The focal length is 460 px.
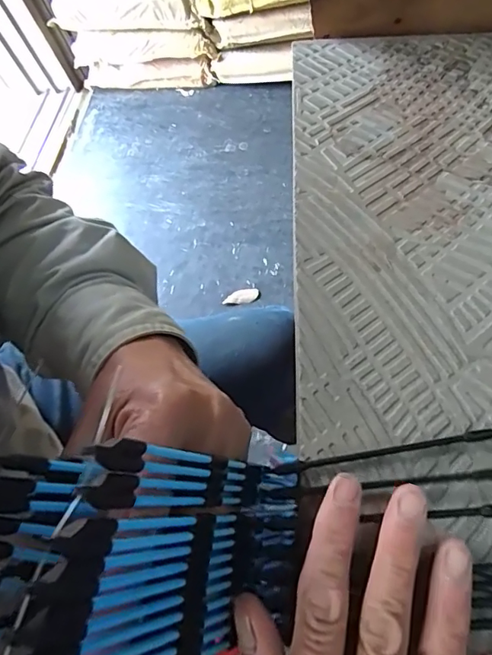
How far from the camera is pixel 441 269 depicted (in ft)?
0.848

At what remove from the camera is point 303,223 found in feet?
0.937

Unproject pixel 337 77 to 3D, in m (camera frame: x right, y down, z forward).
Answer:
(0.075, -0.208, 0.328)

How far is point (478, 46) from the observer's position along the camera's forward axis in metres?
0.318

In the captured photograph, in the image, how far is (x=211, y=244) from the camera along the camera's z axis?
118.4cm

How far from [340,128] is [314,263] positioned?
117mm

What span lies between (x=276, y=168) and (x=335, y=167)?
99.2cm

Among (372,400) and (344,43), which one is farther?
(344,43)

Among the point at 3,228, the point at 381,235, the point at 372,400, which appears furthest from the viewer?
the point at 3,228

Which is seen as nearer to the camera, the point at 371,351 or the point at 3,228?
the point at 371,351

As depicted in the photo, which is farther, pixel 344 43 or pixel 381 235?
pixel 344 43

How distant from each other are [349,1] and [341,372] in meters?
0.296

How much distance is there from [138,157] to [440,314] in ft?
4.133

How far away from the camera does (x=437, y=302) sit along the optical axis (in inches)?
9.94

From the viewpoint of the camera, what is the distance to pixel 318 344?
257 mm

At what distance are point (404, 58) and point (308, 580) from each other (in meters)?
0.353

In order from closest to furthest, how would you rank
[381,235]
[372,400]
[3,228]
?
1. [372,400]
2. [381,235]
3. [3,228]

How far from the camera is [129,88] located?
4.612ft

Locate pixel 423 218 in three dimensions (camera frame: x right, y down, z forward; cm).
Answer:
(11.5, -7.2, 27.1)

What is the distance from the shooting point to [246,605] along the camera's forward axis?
207 millimetres

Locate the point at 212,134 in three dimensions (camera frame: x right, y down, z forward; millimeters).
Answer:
(-100, -607, 1322)

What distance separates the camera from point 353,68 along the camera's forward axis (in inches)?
12.98

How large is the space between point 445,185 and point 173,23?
124.4 centimetres
